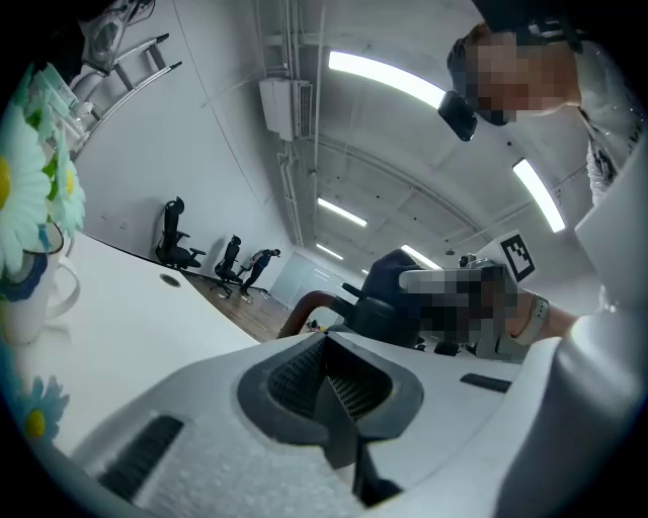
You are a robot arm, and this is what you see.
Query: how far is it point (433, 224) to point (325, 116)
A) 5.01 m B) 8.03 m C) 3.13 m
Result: C)
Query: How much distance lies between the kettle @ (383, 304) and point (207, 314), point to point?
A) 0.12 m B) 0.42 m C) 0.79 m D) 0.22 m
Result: B)
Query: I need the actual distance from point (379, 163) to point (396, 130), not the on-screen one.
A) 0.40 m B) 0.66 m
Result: B)
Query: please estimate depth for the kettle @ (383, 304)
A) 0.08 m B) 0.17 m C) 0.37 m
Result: B)
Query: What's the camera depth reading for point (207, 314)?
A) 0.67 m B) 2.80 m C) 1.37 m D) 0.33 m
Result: D)
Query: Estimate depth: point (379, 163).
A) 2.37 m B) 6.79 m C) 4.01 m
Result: A)
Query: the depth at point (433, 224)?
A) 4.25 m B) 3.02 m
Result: B)
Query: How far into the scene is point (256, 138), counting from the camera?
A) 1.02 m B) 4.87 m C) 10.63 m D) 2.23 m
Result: D)
